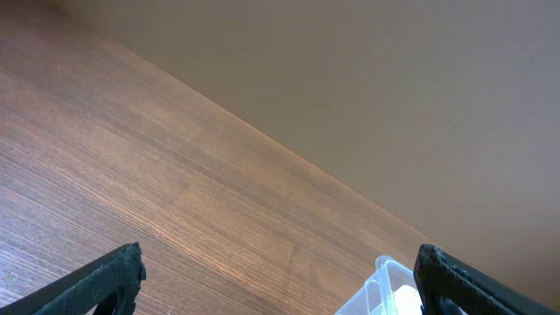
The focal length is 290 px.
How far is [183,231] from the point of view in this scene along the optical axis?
304mm

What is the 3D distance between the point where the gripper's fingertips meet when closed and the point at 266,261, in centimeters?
25.8

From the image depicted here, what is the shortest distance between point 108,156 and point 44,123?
7.4 cm

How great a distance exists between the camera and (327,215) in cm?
49.8

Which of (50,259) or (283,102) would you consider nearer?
(50,259)

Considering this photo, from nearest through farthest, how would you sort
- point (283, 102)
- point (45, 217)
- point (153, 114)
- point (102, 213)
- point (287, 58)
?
point (45, 217) < point (102, 213) < point (153, 114) < point (287, 58) < point (283, 102)

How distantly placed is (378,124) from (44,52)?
22.39 inches

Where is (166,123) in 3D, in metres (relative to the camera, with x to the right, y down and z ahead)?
(-0.180, -0.054, 0.446)

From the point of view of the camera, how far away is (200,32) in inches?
21.17

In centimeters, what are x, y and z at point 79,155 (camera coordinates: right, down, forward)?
(-21.9, -0.3, 30.5)

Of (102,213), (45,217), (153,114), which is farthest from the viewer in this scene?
(153,114)

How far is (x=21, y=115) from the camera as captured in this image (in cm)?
30.4

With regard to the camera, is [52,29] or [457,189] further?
[457,189]

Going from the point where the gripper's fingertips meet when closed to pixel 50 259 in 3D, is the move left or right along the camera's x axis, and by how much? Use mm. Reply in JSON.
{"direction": "left", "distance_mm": 176}

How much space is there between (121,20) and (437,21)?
1.902ft

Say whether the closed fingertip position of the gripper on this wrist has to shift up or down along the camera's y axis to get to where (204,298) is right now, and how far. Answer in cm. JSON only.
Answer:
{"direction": "down", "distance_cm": 9.5}

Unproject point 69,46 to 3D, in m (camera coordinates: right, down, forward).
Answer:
(-0.349, -0.184, 0.463)

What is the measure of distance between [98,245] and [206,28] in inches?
17.00

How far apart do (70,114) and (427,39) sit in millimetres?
548

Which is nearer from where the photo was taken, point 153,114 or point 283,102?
point 153,114

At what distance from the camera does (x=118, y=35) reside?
565mm

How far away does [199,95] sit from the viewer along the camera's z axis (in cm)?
58.8

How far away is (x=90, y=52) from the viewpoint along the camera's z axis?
484mm

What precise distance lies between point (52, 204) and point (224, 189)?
0.194 m

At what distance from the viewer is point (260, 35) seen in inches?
20.60

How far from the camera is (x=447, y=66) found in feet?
1.627

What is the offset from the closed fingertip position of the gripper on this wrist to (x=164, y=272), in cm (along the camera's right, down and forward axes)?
(-10.5, 7.0, 16.2)
